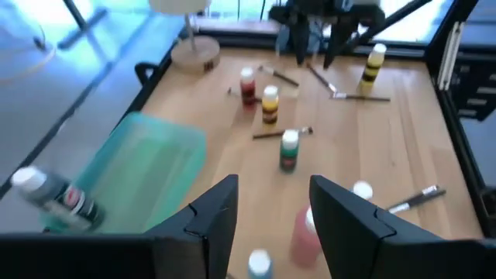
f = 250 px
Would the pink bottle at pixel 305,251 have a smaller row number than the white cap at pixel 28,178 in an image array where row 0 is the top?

no

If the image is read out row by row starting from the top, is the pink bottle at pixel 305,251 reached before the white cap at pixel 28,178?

no

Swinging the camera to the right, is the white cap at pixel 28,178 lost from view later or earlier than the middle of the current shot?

earlier

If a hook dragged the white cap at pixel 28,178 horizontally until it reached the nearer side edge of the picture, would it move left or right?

left

